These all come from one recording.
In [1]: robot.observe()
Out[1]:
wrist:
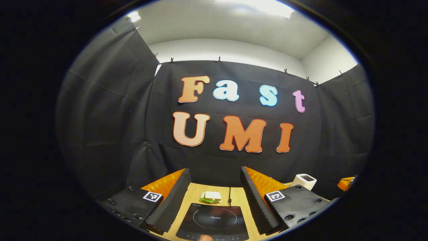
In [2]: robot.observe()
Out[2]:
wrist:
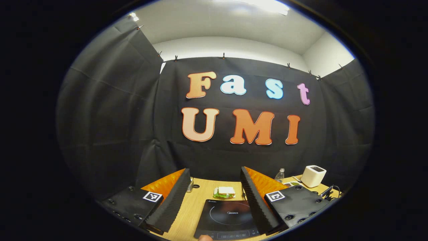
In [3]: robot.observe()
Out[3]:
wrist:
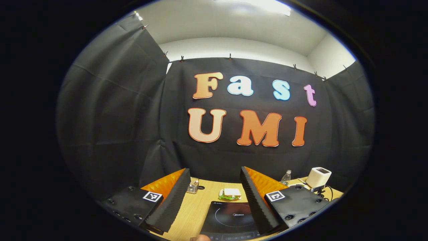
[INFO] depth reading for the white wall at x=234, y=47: 103.3 centimeters.
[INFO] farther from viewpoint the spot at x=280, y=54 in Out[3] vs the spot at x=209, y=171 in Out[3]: The spot at x=280, y=54 in Out[3].
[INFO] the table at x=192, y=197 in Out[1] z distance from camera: 51.3 centimeters.
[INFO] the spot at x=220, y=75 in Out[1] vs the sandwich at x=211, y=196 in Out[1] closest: The sandwich at x=211, y=196 in Out[1].
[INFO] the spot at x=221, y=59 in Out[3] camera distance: 90.6 centimeters.
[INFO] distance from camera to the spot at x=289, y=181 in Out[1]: 67.6 centimeters.
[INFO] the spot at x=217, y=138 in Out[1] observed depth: 76.6 centimeters.
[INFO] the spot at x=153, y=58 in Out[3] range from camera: 70.8 centimeters.
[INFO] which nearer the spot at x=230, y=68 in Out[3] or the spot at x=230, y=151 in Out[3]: The spot at x=230, y=151 in Out[3].
